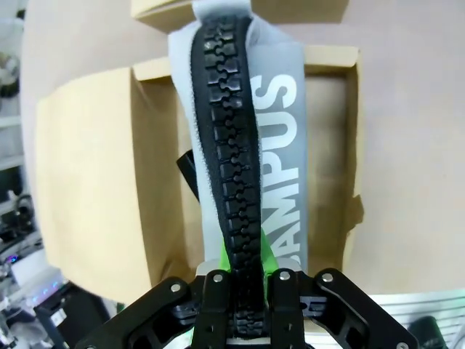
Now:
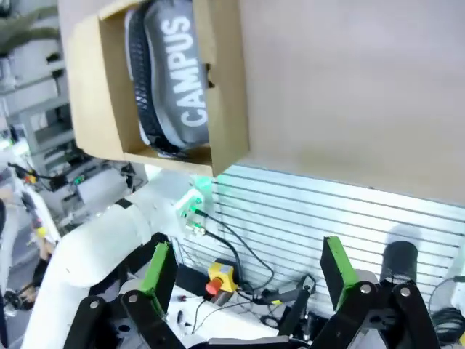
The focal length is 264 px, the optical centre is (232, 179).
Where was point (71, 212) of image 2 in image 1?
[6, 296]
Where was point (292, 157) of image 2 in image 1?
[380, 279]
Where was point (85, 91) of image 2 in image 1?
[79, 196]
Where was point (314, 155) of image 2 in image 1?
[403, 274]
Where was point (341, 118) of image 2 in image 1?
[436, 236]
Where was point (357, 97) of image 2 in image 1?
[452, 214]
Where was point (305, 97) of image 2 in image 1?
[408, 218]
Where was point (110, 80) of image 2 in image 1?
[141, 189]
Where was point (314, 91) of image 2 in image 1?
[418, 211]
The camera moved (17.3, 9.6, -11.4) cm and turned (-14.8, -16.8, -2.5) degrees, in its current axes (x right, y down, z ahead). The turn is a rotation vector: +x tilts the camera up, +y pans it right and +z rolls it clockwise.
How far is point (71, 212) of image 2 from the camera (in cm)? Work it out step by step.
In image 1: (6, 296)
Lens distortion: too large to triangulate
Depth by eye ≈ 193.1 cm
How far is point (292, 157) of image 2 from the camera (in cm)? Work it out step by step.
In image 1: (380, 279)
Lens distortion: too large to triangulate
Depth by eye ≈ 34.6 cm
